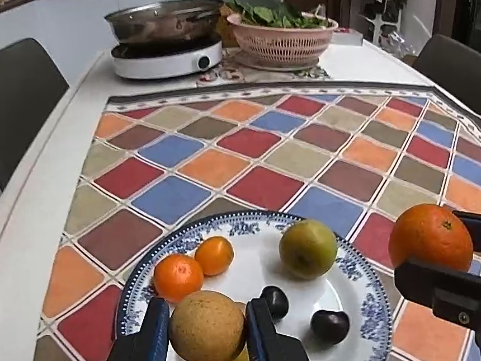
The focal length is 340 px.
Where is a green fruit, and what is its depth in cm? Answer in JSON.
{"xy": [307, 248], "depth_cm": 26.1}
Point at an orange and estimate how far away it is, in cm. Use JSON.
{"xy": [430, 244], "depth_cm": 11.2}
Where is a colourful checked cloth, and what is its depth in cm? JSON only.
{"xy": [267, 155], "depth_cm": 43.4}
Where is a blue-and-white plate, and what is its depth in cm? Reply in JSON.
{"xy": [371, 317], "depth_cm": 24.1}
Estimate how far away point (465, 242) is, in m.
0.110
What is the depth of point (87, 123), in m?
0.549
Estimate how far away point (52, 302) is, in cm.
28.5
